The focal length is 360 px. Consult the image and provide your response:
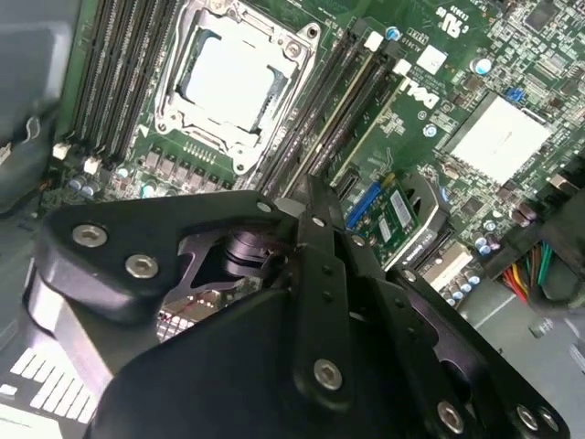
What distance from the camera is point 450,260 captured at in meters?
0.27

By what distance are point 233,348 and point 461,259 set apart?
0.23 m

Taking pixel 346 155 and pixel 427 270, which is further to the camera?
pixel 427 270

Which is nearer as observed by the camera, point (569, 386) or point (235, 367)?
point (235, 367)

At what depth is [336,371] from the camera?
0.210ft

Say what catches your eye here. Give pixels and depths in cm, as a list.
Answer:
- black linkage (311, 303): 7.8 cm

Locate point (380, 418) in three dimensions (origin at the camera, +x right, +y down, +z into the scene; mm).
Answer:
(16, 37, 66)

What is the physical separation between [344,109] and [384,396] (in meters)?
0.18

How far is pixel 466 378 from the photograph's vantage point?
3.72 inches

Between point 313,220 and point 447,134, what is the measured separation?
0.475 feet

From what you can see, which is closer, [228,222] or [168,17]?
[228,222]

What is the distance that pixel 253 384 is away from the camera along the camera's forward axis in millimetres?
62

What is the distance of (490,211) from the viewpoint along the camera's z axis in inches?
10.03

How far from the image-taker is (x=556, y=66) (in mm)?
204

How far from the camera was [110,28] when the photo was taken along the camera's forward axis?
202 mm

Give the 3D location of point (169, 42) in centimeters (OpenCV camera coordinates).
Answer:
(-6.9, -9.9, 20.4)

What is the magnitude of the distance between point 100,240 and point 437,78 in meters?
0.20

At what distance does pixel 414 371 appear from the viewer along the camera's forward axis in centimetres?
7.2
